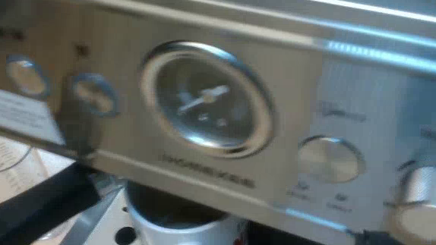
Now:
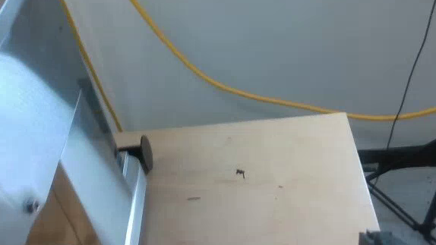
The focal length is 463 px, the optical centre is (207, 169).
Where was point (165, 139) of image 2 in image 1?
out of view
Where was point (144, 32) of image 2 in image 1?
out of view
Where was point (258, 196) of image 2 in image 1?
out of view
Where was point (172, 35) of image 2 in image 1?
out of view
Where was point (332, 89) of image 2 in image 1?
out of view
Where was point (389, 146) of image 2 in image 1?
out of view
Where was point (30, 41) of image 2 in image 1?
out of view
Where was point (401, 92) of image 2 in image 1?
out of view
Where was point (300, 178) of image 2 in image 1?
out of view
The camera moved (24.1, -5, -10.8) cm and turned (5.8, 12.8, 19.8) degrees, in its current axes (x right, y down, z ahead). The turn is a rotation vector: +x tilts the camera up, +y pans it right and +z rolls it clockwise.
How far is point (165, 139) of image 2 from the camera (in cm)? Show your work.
Same point in image 1: out of view, so can't triangulate
Depth: about 69.3 cm
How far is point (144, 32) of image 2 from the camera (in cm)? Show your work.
Same point in image 1: out of view, so can't triangulate
Depth: about 101.2 cm
